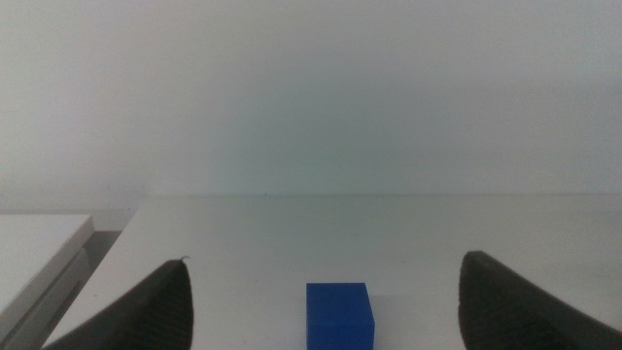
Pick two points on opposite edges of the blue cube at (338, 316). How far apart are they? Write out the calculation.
Actual size ~ 4.9 cm
Opposite edges: (307, 316), (372, 316)
Size in the image = 372 - 307 = 65 px
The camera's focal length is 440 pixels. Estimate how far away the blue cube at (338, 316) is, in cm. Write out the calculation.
Depth = focal length * actual size / size in the image = 440 * 4.9 / 65 = 33.2 cm
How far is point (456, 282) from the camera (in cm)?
45.6
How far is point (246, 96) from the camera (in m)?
0.593
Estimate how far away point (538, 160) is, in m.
0.634
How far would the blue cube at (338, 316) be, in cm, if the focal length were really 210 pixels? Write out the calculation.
Depth = focal length * actual size / size in the image = 210 * 4.9 / 65 = 15.8 cm
